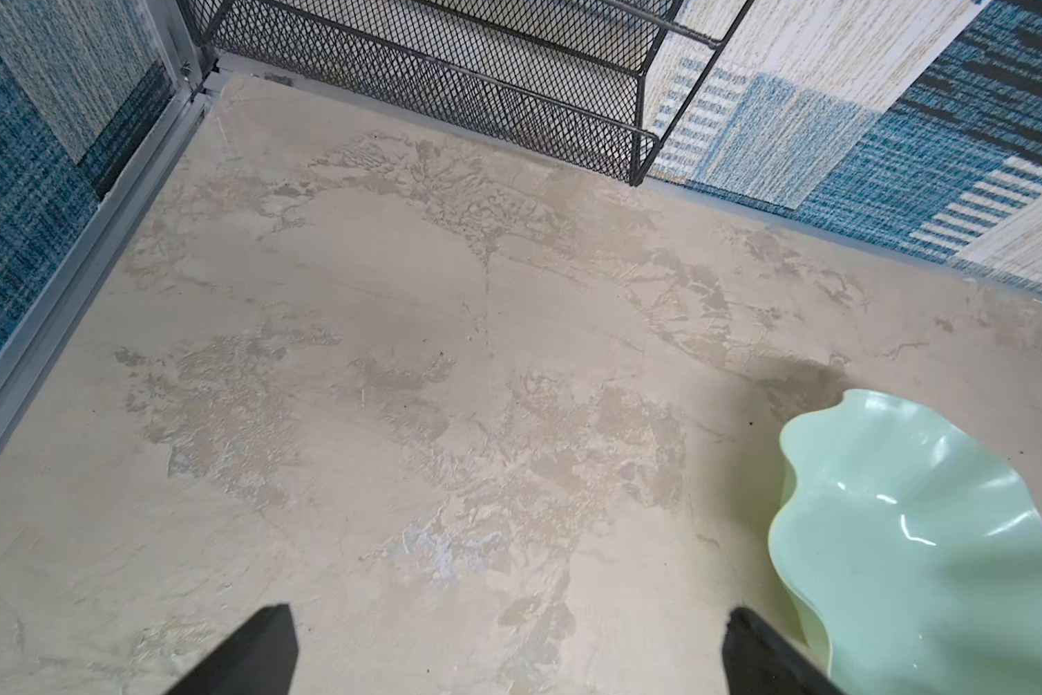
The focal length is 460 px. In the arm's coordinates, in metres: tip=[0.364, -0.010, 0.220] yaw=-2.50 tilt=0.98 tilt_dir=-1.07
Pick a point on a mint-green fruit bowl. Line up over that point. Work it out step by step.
Mint-green fruit bowl: pixel (943, 600)
Spot straight below the gripper: (429, 642)
Gap right in the picture ≈ 0.366 m
Gap up in the picture ≈ 0.020 m
Picture right, in the arm's axes = (cos(yaw), sin(yaw)) = (cos(-2.50), sin(-2.50)) = (-0.801, -0.598)
Picture up, in the arm's axes = (-sin(yaw), cos(yaw)) = (0.598, -0.801)
Move = gap right × picture right + gap up × picture up = 0.366 × (-0.801, -0.598) + 0.020 × (0.598, -0.801) = (-0.281, -0.235) m
Goal = tip + move = (0.364, -0.010) + (-0.281, -0.235) = (0.083, -0.245) m
Length of the move = √((-0.281)² + (-0.235)²) = 0.366 m
Lined up before the move (within 0.02 m)? 0.366 ≥ 0.02, so no
